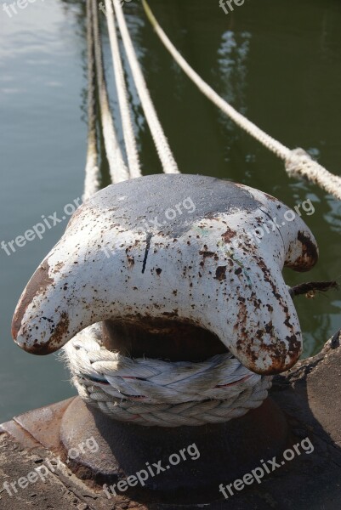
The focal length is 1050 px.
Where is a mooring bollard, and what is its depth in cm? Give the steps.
Position in the image: (171, 330)
Opposite edges: (161, 498), (181, 177)
Size in pixels = √((181 − 161)² + (498 − 177)²) = 322 px
Physical size ≈ 50.2 cm
Depth = focal length × physical size ÷ size in pixels = 1050 × 50.2 ÷ 322 = 163.7 cm
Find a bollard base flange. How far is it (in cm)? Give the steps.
Position in the image: (173, 452)
Opposite edges: (65, 449), (288, 444)
Size in pixels = √((288 − 65)² + (449 − 444)²) = 223 px
Physical size ≈ 35.8 cm
Depth = focal length × physical size ÷ size in pixels = 1050 × 35.8 ÷ 223 = 168.6 cm
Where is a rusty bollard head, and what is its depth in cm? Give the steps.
Position in the image: (173, 269)
Opposite edges: (31, 279), (314, 263)
Size in pixels = √((314 − 31)² + (279 − 263)²) = 283 px
Physical size ≈ 42.2 cm
Depth = focal length × physical size ÷ size in pixels = 1050 × 42.2 ÷ 283 = 156.6 cm
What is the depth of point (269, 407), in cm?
179.8
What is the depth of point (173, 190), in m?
1.673
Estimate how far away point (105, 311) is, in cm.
157.9
